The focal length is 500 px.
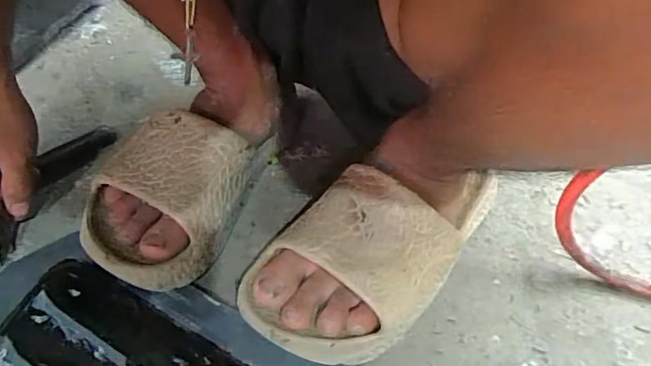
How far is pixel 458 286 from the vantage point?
45.1 cm

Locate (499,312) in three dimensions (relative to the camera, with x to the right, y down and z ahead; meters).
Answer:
(0.142, 0.108, 0.442)

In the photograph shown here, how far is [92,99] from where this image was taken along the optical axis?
1.833 feet

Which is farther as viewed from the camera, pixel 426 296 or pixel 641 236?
pixel 641 236

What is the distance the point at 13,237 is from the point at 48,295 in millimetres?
92

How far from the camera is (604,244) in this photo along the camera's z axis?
1.672 feet

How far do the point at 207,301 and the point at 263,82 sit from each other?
19.5cm

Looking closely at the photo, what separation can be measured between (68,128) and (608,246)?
0.556 metres

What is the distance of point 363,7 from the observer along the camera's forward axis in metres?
0.343

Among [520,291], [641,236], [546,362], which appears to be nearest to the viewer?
[546,362]

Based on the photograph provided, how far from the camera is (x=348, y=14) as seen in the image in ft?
1.164

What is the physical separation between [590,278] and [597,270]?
0.012m

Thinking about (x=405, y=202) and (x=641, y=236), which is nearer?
(x=405, y=202)

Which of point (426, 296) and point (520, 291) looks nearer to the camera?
point (426, 296)

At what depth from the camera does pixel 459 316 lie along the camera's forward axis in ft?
1.425

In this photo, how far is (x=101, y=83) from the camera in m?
0.582

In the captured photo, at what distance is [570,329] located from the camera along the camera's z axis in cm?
43.7

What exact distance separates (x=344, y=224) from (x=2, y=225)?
0.284m

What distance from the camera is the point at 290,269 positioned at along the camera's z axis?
383mm

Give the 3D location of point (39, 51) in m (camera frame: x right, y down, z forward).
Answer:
(-0.367, -0.170, 0.604)

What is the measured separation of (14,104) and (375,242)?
299mm

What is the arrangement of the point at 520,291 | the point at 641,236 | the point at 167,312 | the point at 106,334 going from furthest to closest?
the point at 641,236, the point at 520,291, the point at 167,312, the point at 106,334

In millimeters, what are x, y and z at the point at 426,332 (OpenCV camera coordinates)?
(79, 120, 418)
